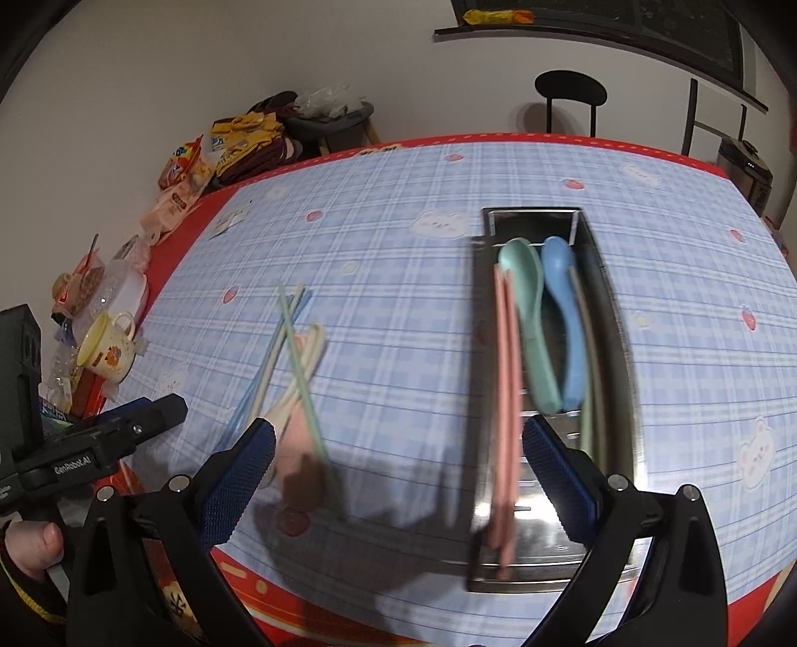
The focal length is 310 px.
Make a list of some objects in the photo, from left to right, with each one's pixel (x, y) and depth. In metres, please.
1. pink spoon: [299, 469], 0.193 m
2. gray stool: [306, 131], 0.846 m
3. green chopstick: [333, 493], 0.192 m
4. green spoon: [517, 256], 0.240 m
5. metal tray: [546, 560], 0.131 m
6. blue spoon: [557, 257], 0.229 m

